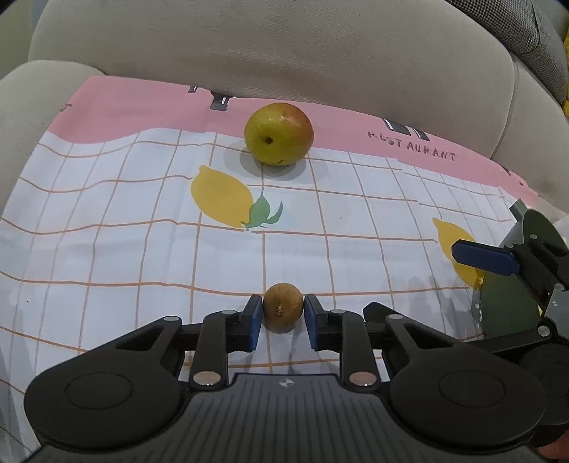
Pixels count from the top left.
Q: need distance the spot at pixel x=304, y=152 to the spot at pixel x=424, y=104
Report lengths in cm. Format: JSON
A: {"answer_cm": 30.1}
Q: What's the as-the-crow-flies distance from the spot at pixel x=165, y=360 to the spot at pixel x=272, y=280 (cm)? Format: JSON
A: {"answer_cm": 11.7}
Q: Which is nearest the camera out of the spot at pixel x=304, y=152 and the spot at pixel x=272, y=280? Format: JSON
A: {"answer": "spot at pixel x=272, y=280"}
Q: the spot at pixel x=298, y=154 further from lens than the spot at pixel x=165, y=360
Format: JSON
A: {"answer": true}
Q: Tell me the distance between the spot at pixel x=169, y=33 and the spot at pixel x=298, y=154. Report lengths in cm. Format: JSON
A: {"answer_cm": 29.0}
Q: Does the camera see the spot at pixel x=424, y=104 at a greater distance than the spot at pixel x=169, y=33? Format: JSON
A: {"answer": true}
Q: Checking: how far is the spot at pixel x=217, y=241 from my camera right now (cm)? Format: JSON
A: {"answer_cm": 18.8}
